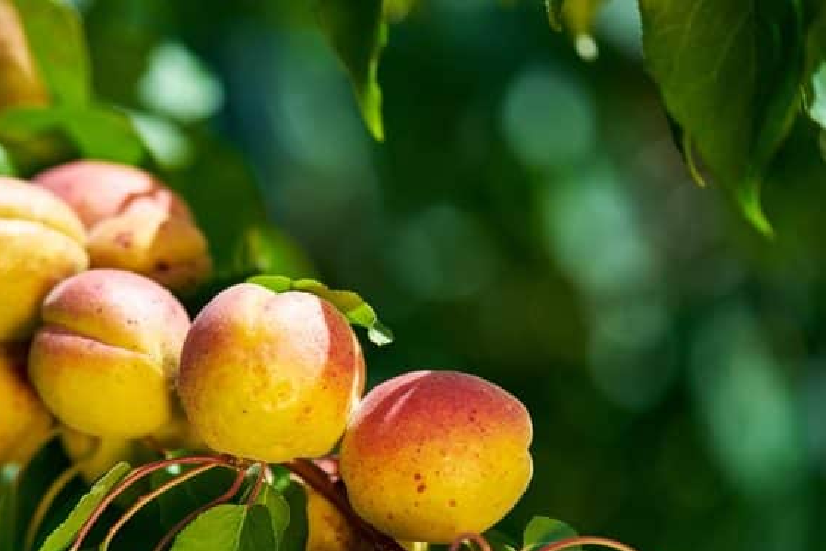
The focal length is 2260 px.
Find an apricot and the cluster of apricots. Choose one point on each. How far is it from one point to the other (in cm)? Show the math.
Apricot: pixel (436, 455), depth ≈ 51.7 cm
Cluster of apricots: pixel (177, 373), depth ≈ 55.5 cm
Offset across the image ≈ 6.3 cm
Depth offset = 55.5 − 51.7 = 3.8 cm
Straight-line distance = √(offset across the image² + depth offset²) = √(6.3² + 3.8²) = 7.4 cm
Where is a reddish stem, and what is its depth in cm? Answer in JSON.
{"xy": [133, 481], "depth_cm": 54.8}
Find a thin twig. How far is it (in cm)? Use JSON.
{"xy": [354, 517], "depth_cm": 54.9}
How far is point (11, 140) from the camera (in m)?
0.676
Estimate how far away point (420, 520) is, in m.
0.524
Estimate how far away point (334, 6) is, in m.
0.537
